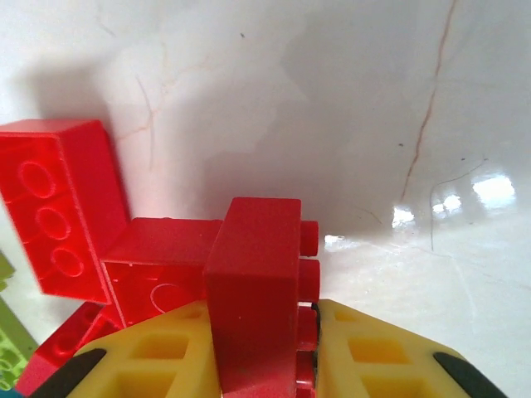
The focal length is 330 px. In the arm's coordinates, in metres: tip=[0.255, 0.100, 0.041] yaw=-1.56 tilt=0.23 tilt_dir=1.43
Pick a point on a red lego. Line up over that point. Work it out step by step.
Red lego: pixel (253, 265)
Going straight down, the gripper lands at: (268, 315)
Offset right in the picture ≈ 0.000 m
Offset up in the picture ≈ 0.031 m
Picture right, in the arm's axes = (cos(yaw), sin(yaw)) = (cos(-1.56), sin(-1.56)) = (0.011, -1.000)
Picture up, in the arm's axes = (-sin(yaw), cos(yaw)) = (1.000, 0.011)
Move = offset right × picture right + offset up × picture up = 0.000 × (0.011, -1.000) + 0.031 × (1.000, 0.011) = (0.031, 0.000) m
Goal = tip + move = (0.255, 0.100) + (0.031, 0.000) = (0.286, 0.100) m
Distance to move = √(0.031² + 0.000²) = 0.031 m
Lined up before moving (within 0.02 m)? 0.031 ≥ 0.02, so no
